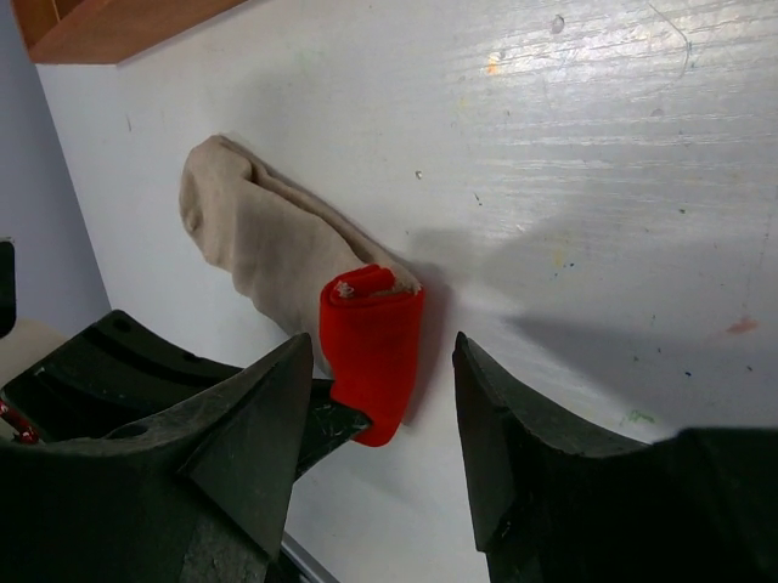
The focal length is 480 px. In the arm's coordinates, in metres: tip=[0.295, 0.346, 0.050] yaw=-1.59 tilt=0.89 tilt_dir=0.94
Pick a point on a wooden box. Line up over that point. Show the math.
Wooden box: at (63, 30)
Going straight down, the gripper lands at: (457, 311)
Error right in the image ≈ -0.212 m
Error up in the image ≈ 0.101 m
Image right, in the arm's axes = (cos(yaw), sin(yaw)) = (cos(-1.59), sin(-1.59)) = (-0.019, -1.000)
Image up, in the arm's axes = (-sin(yaw), cos(yaw)) = (1.000, -0.019)
Move = error right × image right + error up × image up = -0.212 × (-0.019, -1.000) + 0.101 × (1.000, -0.019) = (0.105, 0.210) m
Target = tip + move = (0.295, 0.346) + (0.105, 0.210) = (0.400, 0.556) m
Length of the move = √(0.105² + 0.210²) = 0.235 m
Already lined up (within 0.02 m)? 0.235 ≥ 0.02, so no
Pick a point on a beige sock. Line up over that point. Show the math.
Beige sock: at (282, 243)
Going straight down, the gripper lands at: (457, 311)
Error right in the image ≈ -0.085 m
Error up in the image ≈ 0.010 m
Image right, in the arm's axes = (cos(yaw), sin(yaw)) = (cos(-1.59), sin(-1.59)) = (-0.019, -1.000)
Image up, in the arm's axes = (-sin(yaw), cos(yaw)) = (1.000, -0.019)
Move = error right × image right + error up × image up = -0.085 × (-0.019, -1.000) + 0.010 × (1.000, -0.019) = (0.012, 0.085) m
Target = tip + move = (0.295, 0.346) + (0.012, 0.085) = (0.307, 0.431) m
Length of the move = √(0.012² + 0.085²) = 0.086 m
Already lined up (within 0.02 m)? 0.086 ≥ 0.02, so no
